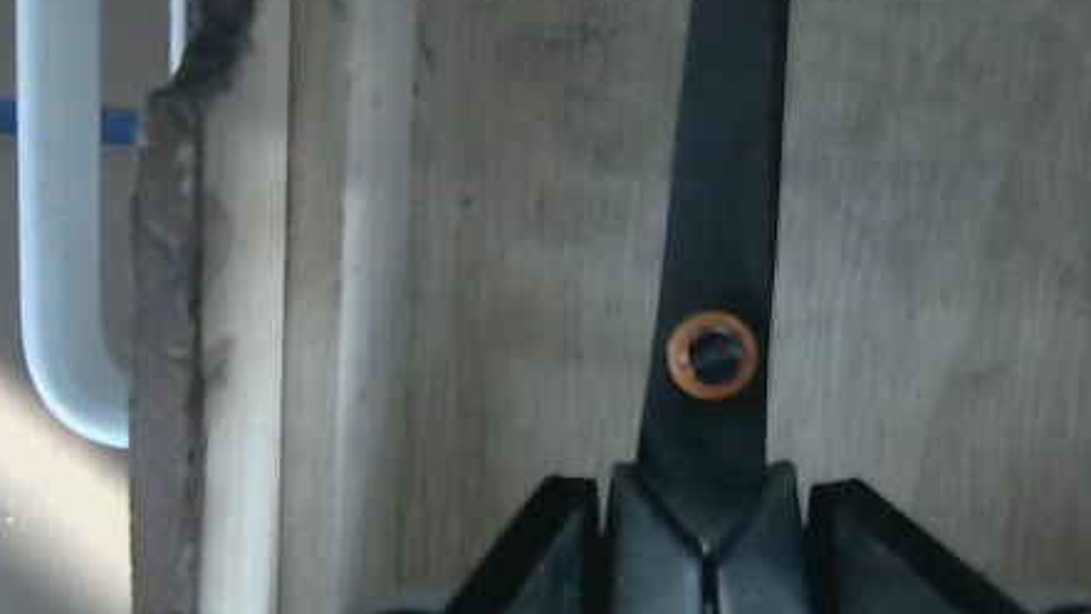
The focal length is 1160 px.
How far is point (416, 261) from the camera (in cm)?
22.3
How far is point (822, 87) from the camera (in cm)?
20.9
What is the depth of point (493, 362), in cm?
22.5
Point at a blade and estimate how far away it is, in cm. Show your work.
Position in the image: (698, 451)
Edge pixels: (681, 93), (782, 98)
Span in the image = sqrt((782 - 681)^2 + (98 - 93)^2) = 101 px
Real span: about 1.2 cm
Distance from the camera = focal length * real span / span in the image = 1160 * 1.2 / 101 = 13.8 cm
